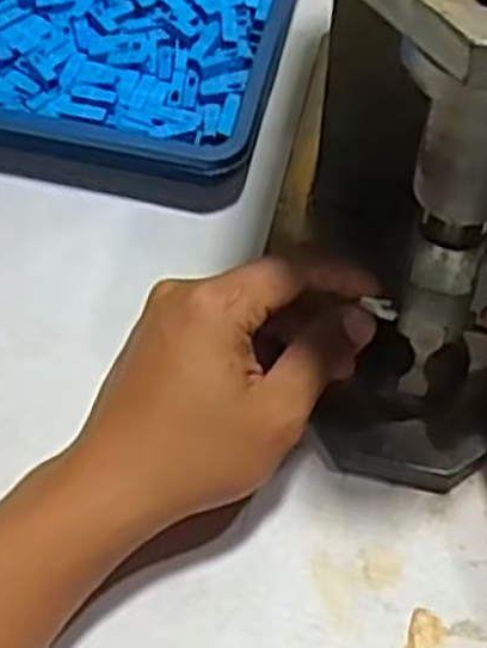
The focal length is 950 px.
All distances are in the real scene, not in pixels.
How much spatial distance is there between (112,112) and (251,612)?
0.876 ft

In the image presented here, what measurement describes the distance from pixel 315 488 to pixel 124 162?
0.203m

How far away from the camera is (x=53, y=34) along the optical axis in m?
0.542

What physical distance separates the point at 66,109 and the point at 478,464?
278 millimetres

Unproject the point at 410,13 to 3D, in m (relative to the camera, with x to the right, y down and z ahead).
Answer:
(0.044, -0.082, 0.258)

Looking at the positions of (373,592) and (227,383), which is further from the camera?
(373,592)

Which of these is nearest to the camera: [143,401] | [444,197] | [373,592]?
[444,197]

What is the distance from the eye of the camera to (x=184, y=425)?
0.350 meters

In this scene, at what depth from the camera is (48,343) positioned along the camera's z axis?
1.485 ft

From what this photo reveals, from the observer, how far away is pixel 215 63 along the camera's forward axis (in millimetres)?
522

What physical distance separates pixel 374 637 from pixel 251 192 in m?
0.234

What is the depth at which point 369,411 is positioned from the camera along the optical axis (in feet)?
1.373

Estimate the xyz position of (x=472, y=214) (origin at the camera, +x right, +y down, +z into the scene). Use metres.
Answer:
(0.076, -0.037, 0.326)

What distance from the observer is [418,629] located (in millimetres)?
382

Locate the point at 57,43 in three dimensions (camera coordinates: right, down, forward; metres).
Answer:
(-0.105, -0.159, 0.537)

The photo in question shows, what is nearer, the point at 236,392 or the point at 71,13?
the point at 236,392

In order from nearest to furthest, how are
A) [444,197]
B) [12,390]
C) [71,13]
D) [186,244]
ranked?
[444,197], [12,390], [186,244], [71,13]

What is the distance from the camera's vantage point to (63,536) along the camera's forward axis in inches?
13.14

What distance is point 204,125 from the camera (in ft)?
1.659

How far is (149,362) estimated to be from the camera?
0.357m

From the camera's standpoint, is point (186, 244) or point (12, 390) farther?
point (186, 244)

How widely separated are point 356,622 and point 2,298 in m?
0.225

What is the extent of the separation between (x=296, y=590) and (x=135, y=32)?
0.323m
